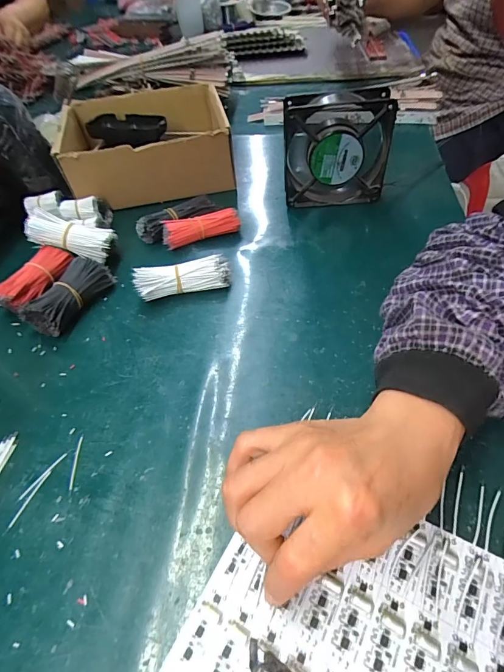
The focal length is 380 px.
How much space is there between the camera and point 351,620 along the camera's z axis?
0.211m

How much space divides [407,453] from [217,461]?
136 millimetres

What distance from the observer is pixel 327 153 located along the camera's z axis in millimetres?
437

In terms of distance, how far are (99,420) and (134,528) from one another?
9.5 cm

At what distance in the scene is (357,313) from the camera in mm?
366

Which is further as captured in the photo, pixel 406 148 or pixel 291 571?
pixel 406 148

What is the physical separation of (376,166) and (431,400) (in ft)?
1.099

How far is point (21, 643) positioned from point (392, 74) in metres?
1.028

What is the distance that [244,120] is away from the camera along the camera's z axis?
2.289 feet

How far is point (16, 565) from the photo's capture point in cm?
24.3

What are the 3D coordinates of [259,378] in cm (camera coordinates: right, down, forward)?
(0.6, 3.7, 32.6)

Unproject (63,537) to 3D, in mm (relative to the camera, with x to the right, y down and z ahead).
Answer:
(-126, 135, 253)

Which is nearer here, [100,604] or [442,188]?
[100,604]

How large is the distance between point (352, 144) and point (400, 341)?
0.902ft

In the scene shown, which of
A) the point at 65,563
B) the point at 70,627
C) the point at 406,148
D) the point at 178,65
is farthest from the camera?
the point at 178,65

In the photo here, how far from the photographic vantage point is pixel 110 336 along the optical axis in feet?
1.221

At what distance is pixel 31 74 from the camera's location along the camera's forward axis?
0.966 metres

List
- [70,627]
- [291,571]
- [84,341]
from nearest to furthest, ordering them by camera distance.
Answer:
[291,571] < [70,627] < [84,341]

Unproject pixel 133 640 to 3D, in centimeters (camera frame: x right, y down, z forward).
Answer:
(-6.7, 17.2, 21.4)

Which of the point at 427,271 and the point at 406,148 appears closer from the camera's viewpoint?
the point at 427,271

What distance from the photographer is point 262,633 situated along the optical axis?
0.690 ft

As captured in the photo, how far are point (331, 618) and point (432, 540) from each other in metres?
0.076

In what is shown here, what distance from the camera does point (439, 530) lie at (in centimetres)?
23.6
